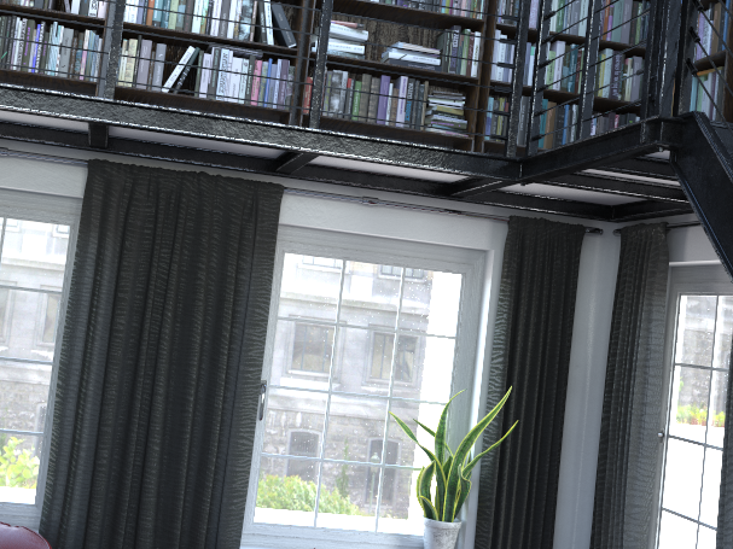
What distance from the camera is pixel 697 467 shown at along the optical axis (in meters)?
4.99

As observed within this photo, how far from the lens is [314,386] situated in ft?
17.8

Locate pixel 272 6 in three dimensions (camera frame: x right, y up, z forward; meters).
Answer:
(-0.44, 1.26, 4.98)

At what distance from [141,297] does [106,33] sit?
4.23 ft

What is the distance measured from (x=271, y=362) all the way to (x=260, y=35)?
1610mm

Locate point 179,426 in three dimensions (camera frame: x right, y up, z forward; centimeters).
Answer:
(-88, -71, 499)

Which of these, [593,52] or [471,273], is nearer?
[593,52]

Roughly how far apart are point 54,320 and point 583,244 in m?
2.71

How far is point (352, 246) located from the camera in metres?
5.46

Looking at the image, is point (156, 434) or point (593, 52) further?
point (156, 434)

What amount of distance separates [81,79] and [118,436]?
5.46 ft

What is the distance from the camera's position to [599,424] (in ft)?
18.5

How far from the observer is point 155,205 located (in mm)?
5011

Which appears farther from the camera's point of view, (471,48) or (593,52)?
(471,48)

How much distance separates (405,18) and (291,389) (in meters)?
1.93

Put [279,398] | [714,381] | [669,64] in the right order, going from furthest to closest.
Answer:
1. [279,398]
2. [714,381]
3. [669,64]

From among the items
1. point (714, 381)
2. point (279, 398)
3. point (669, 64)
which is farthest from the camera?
point (279, 398)

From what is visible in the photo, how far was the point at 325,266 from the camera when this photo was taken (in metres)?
5.44

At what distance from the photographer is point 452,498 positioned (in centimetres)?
539

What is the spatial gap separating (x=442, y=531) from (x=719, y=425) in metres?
1.41

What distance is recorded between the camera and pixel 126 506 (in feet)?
16.1

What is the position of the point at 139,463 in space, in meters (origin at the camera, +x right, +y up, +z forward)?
(-1.06, -0.89, 4.98)

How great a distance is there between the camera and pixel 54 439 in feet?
16.1
